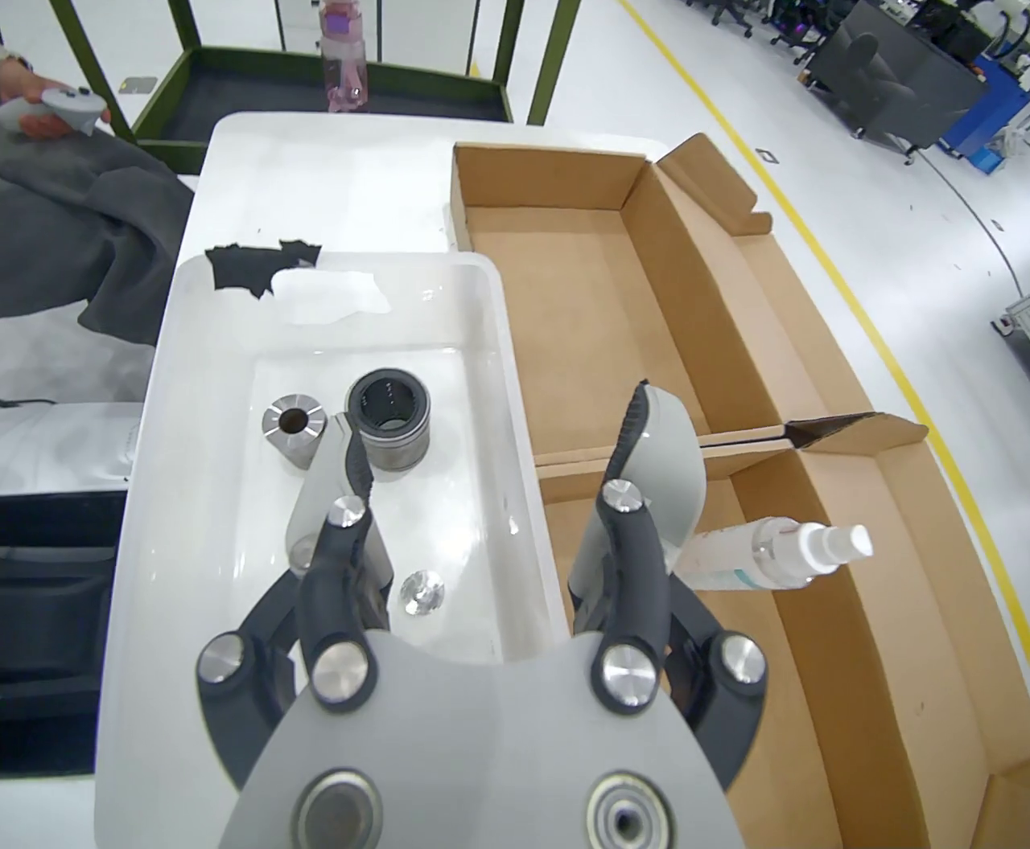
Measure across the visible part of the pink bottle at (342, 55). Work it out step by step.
Real size ≈ 7.5 cm
Edge pixels: (321, 57), (365, 53)
Size in pixels = √((365 − 321)² + (57 − 53)²) = 44 px
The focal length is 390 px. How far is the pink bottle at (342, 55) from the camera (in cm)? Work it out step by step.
Depth = focal length × real size ÷ size in pixels = 390 × 7.5 ÷ 44 = 66.5 cm
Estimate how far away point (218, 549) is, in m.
0.25
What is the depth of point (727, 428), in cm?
33.0
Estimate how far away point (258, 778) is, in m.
0.05
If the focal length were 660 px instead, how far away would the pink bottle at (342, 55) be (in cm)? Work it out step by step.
Depth = focal length × real size ÷ size in pixels = 660 × 7.5 ÷ 44 = 112.5 cm
